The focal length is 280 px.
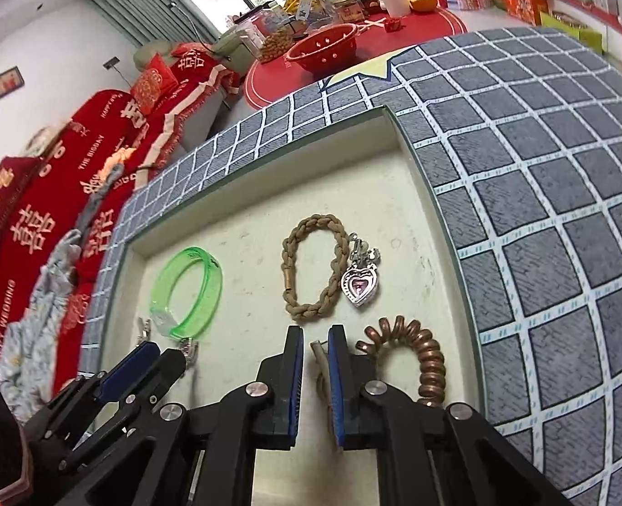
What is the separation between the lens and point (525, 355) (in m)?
0.088

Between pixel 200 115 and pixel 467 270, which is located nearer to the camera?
pixel 467 270

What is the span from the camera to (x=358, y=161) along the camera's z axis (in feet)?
0.587

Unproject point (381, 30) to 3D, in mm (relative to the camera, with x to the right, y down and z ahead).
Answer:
(188, -604, 564)

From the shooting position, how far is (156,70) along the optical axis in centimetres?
147.0

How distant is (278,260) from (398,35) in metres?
0.676

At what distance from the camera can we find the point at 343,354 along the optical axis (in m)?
0.090

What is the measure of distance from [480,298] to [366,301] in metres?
0.056

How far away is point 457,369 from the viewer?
100mm

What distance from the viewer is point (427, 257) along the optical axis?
0.431ft

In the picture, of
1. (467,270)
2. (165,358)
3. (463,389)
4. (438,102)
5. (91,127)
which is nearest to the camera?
(463,389)

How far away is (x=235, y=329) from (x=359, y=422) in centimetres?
12.1

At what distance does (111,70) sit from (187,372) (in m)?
3.072

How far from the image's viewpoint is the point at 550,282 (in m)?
0.093

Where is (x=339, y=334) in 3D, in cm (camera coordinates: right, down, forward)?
(1.1, 3.2, 10.7)

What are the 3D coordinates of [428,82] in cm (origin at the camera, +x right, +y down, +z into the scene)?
(10.1, -14.9, 19.5)

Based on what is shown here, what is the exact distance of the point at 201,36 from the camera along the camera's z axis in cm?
218.0

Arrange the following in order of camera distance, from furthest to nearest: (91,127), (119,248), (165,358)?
(91,127), (119,248), (165,358)

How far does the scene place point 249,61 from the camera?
6.195ft

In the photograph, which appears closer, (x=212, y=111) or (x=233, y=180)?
(x=233, y=180)

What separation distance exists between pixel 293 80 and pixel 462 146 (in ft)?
2.008

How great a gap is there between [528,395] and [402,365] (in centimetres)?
6.2

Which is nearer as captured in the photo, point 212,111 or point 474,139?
point 474,139
